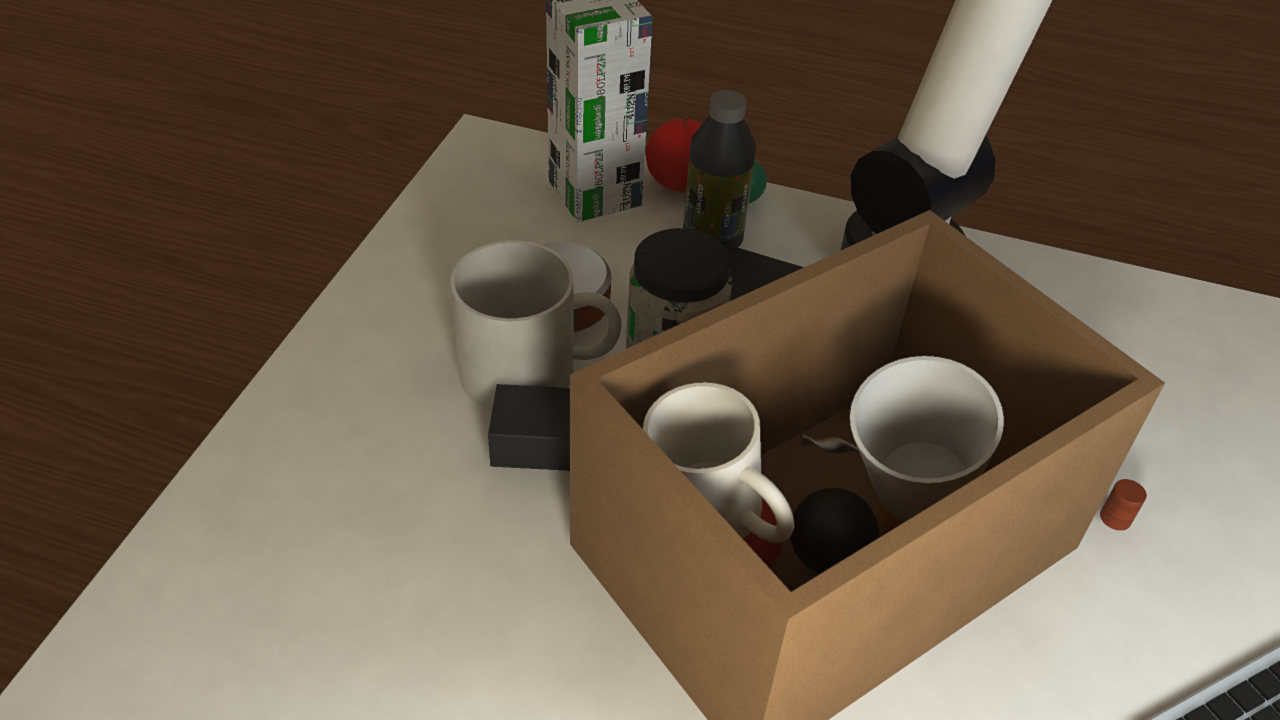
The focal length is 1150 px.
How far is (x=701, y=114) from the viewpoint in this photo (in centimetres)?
237.9

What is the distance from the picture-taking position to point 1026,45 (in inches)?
32.74

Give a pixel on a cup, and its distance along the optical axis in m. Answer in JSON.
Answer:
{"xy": [924, 431], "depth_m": 0.765}

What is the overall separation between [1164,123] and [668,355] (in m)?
2.102

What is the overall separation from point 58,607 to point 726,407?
3.832 ft

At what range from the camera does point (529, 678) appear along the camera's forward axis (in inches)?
28.57

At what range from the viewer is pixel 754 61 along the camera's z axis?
8.323 feet

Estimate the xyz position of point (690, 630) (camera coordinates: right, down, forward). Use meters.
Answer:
(0.030, 0.160, 0.678)

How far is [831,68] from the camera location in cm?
253.0

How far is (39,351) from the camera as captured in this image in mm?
1818

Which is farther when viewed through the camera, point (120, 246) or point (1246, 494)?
point (120, 246)

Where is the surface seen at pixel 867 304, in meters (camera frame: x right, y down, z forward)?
(0.162, -0.039, 0.815)

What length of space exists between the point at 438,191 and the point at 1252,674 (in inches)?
30.08

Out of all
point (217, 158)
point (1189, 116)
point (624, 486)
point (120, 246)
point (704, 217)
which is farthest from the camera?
point (1189, 116)

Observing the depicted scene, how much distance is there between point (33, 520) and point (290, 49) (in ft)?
4.169

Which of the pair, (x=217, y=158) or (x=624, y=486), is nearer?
(x=624, y=486)

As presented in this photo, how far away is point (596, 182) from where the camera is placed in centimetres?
103.0

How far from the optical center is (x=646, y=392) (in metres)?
0.718
